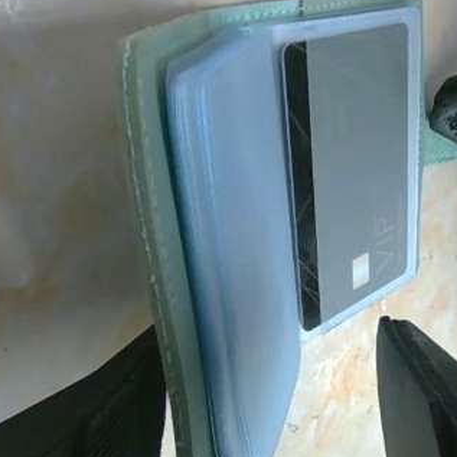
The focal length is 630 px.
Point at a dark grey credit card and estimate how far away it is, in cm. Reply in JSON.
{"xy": [346, 68], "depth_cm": 17.7}
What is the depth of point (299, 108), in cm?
16.8
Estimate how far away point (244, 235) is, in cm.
12.6
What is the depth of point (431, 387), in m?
0.104
